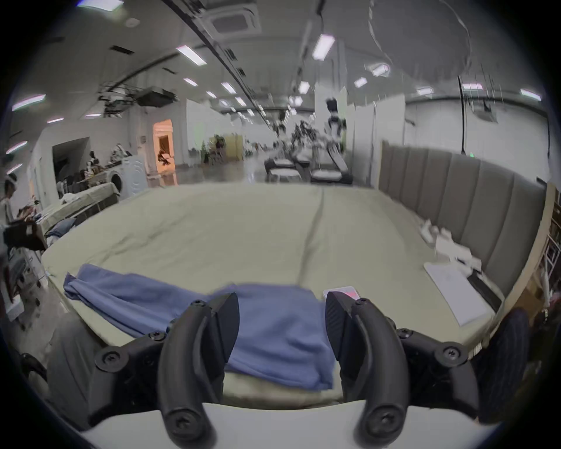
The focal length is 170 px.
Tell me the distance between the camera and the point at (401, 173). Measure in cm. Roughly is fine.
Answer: 79cm.
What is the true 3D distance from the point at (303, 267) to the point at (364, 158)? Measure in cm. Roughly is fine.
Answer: 379cm.
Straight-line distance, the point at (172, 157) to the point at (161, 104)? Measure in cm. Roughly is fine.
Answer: 263cm.
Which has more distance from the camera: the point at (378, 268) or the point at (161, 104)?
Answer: The point at (161, 104).
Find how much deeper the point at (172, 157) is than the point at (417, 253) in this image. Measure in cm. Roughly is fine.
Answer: 578cm.
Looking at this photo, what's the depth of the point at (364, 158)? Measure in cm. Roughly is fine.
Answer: 327cm.
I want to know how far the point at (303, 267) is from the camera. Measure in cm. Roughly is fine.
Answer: 37cm.
